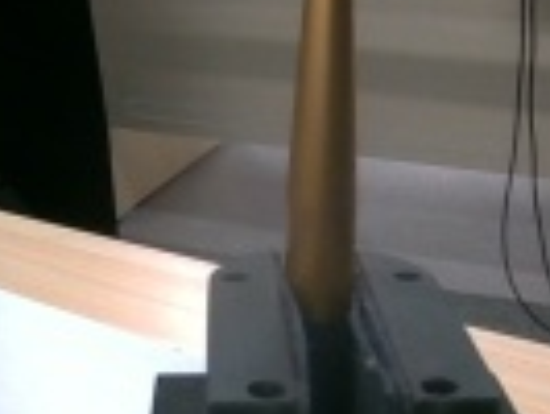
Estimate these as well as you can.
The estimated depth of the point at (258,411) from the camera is 0.08 m.
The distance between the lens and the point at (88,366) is 0.43 m.
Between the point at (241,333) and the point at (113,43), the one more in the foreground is the point at (241,333).
